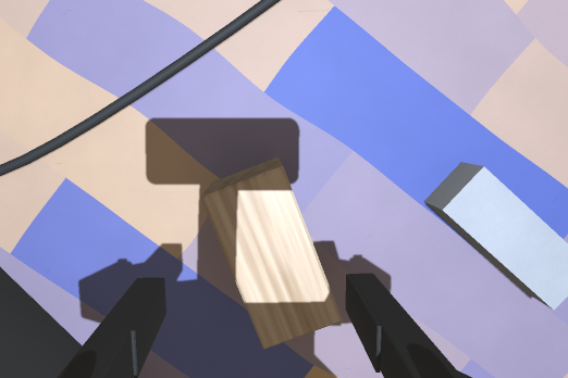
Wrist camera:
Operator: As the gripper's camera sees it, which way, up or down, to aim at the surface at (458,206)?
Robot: Up.
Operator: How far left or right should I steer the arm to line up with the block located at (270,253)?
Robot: 0.007 meters to the right.
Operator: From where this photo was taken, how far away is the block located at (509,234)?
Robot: 0.186 meters.
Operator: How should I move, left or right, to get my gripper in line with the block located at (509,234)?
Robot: Right.
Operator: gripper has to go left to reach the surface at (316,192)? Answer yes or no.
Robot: No.
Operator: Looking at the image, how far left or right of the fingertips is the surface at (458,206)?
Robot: 0.106 meters to the right.
